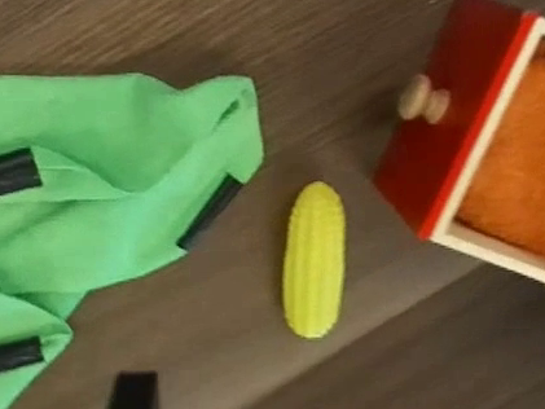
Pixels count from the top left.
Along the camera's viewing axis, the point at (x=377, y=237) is 0.549 meters out.
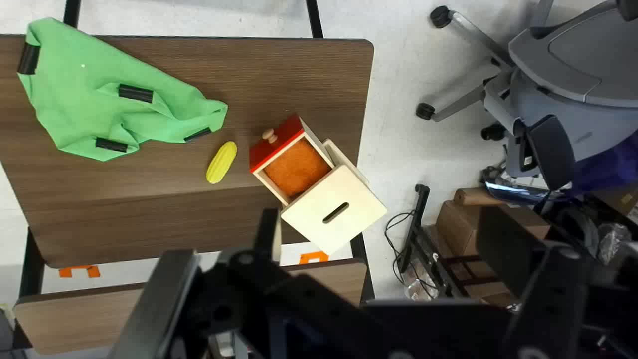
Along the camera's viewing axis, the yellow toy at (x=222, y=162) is 0.666 meters out.
